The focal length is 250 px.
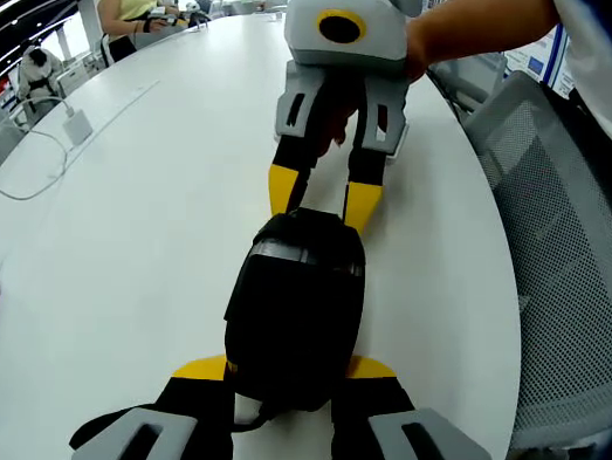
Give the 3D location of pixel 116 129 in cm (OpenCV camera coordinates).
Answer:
(-30.5, -17.1, 29.2)

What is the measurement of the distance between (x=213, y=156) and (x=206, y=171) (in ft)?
0.08

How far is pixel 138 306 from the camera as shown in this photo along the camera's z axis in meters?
0.15

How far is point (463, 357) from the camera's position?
140mm

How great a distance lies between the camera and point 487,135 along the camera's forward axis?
29.2 cm

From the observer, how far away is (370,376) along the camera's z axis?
8.4 cm

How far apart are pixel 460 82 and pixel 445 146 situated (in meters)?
1.16

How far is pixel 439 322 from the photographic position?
0.16m

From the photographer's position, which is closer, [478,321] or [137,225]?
[478,321]

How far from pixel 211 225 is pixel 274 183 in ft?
0.22

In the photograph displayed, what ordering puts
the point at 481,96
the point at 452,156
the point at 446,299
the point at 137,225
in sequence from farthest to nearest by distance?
the point at 481,96 > the point at 452,156 > the point at 137,225 > the point at 446,299

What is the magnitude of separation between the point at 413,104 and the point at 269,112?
0.24 metres

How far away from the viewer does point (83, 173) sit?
0.23 metres

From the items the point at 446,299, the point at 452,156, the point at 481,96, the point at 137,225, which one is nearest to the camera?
the point at 446,299

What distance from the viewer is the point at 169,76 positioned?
41.7 cm

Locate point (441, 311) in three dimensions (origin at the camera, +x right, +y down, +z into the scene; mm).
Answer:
(104, 60, 160)

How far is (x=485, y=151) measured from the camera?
308 millimetres

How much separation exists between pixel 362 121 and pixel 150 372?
226 millimetres

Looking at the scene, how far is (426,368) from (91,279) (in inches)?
10.94

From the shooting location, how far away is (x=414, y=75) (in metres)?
0.16

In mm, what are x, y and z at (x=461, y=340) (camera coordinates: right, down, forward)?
(120, 81, 147)

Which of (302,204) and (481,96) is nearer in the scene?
(302,204)
